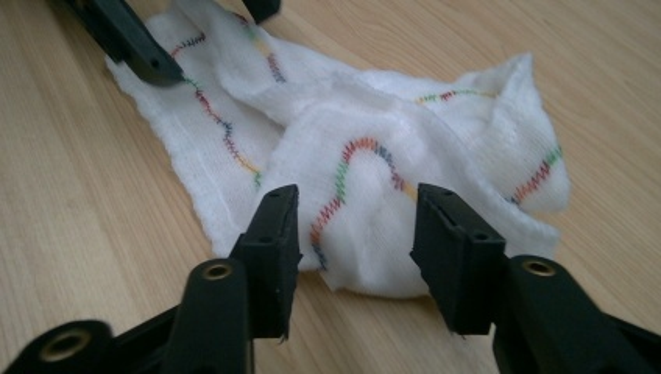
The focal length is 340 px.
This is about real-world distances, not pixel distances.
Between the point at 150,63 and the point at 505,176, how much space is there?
164 mm

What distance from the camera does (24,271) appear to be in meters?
0.130

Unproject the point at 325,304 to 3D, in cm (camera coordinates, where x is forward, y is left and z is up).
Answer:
(14.0, 0.2, -4.9)

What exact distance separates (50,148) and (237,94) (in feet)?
0.295

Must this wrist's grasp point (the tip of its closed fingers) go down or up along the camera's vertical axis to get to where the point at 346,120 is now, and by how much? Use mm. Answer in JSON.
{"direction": "up", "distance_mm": 32}

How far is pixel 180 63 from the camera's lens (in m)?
0.188

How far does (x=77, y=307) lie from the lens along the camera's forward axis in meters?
0.127

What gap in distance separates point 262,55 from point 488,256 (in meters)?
0.147

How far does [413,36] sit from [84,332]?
0.801ft

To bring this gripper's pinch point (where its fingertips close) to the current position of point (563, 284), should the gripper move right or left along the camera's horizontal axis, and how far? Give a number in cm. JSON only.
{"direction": "right", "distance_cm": 3.4}

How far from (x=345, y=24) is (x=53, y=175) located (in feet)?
0.624

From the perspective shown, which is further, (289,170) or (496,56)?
(496,56)

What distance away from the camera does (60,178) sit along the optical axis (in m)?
0.150

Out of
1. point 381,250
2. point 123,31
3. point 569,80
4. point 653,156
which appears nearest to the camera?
point 381,250

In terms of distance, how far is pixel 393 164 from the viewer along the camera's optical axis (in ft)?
0.412

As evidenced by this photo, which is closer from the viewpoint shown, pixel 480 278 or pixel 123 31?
pixel 480 278

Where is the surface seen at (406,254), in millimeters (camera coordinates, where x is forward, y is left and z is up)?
(117, -26, -24)

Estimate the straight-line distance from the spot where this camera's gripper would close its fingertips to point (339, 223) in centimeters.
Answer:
0.8

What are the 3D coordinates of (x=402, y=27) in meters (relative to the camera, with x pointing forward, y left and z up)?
(0.240, -0.052, 0.114)

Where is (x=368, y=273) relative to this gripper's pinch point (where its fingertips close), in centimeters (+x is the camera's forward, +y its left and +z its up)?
(0.7, -0.5, -2.4)

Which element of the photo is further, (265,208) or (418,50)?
(418,50)

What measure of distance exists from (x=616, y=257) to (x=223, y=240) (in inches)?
7.62

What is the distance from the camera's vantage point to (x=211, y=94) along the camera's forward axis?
180 millimetres

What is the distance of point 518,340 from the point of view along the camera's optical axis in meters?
0.066

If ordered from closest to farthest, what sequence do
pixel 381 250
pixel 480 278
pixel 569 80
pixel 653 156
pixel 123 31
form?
1. pixel 480 278
2. pixel 381 250
3. pixel 123 31
4. pixel 653 156
5. pixel 569 80

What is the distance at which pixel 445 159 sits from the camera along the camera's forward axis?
0.401ft

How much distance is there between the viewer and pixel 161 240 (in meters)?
0.143
